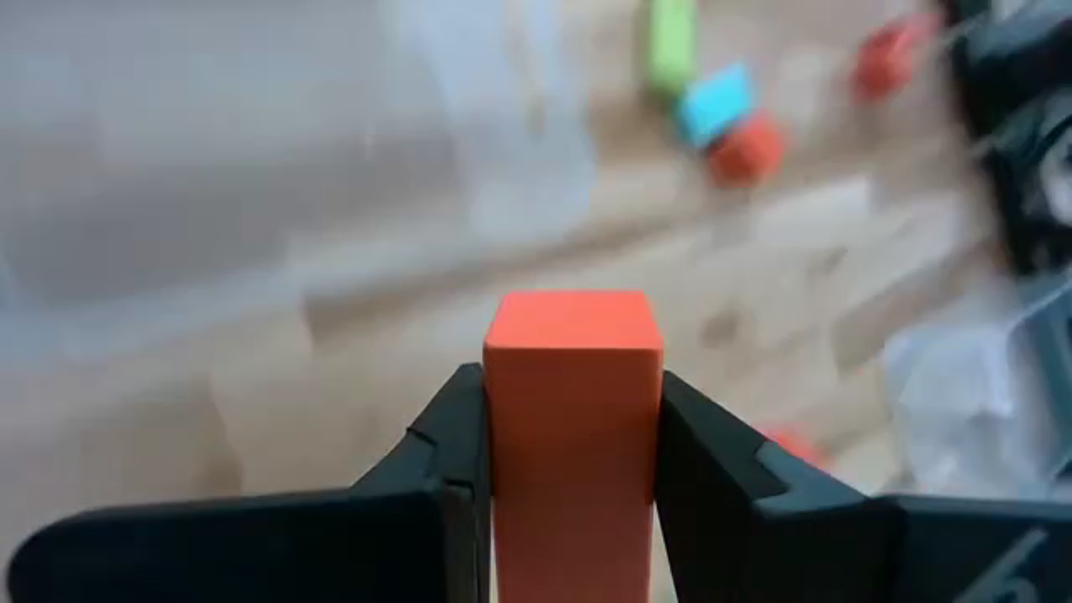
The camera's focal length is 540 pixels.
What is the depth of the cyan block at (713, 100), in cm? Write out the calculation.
Actual span ≈ 3.1 cm
Opposite edges: (702, 83), (730, 125)
Span in the image = √((730 - 702)² + (125 - 83)²) = 50 px
Distance = focal length × actual span / span in the image = 540 × 3.1 / 50 = 33.5 cm
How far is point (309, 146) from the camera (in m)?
0.232
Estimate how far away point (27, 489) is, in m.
0.179
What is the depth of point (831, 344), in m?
0.383
